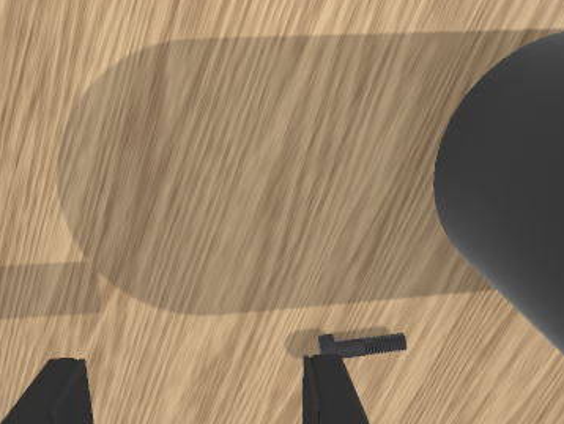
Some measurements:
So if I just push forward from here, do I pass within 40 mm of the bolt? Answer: No.
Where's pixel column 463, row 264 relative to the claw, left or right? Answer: Right.
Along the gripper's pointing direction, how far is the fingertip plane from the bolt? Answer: 53 mm.
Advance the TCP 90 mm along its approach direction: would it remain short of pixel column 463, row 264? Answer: No.
